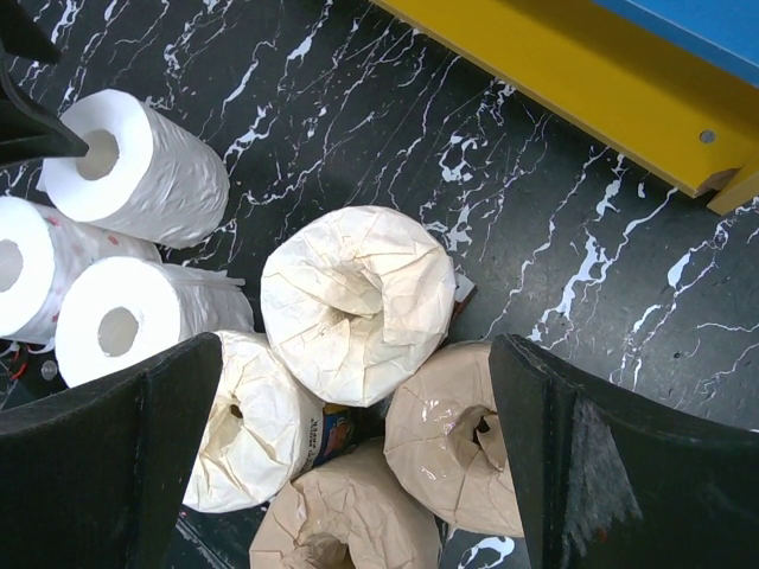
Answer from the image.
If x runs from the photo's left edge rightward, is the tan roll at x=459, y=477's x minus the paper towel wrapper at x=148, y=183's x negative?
No

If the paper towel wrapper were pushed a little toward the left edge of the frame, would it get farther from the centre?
Yes

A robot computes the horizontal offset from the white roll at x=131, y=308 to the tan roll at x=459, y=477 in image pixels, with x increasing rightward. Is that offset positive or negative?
Positive

